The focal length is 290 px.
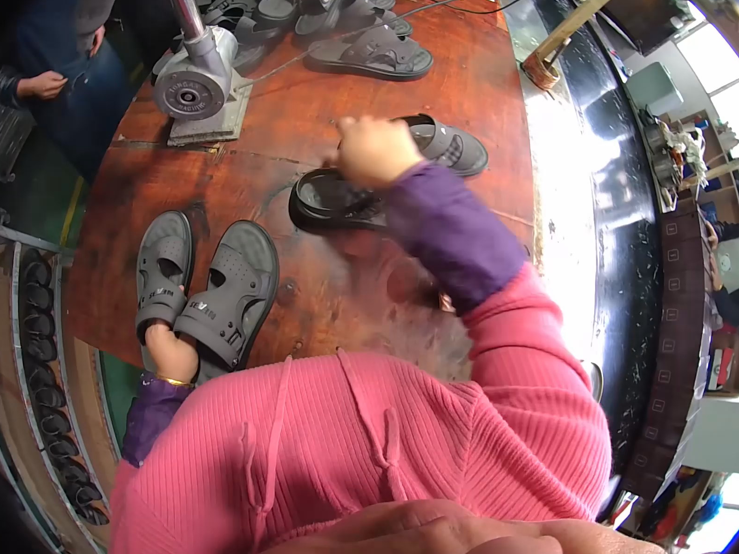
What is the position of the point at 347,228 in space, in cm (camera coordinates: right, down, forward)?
(-3.3, -7.3, 43.2)

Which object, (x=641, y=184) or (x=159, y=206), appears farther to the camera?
(x=641, y=184)

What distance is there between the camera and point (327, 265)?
42.9 centimetres

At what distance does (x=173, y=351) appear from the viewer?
0.29m

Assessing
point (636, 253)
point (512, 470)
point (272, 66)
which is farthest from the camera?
point (636, 253)

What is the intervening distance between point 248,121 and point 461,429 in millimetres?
532

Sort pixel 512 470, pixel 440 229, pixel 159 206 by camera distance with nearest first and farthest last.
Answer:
pixel 512 470, pixel 440 229, pixel 159 206

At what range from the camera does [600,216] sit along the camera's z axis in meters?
0.61

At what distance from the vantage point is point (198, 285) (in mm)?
383

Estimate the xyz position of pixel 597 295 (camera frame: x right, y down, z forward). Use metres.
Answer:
(0.605, 0.054, 0.583)

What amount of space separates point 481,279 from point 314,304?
9.75 inches

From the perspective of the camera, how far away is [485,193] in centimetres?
48.4

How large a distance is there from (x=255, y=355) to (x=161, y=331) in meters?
0.15

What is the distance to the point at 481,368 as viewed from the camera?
25.5 cm

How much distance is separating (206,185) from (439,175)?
36.0cm

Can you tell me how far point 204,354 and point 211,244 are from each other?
16.5 cm

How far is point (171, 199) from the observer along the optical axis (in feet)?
1.24

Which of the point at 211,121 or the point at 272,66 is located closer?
the point at 211,121

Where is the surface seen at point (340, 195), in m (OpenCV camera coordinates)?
(-0.043, -0.120, 0.409)

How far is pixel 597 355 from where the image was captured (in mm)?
557

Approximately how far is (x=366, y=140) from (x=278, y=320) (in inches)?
10.78

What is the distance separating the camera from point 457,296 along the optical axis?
28.8 centimetres

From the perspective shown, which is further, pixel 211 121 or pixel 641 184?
pixel 641 184
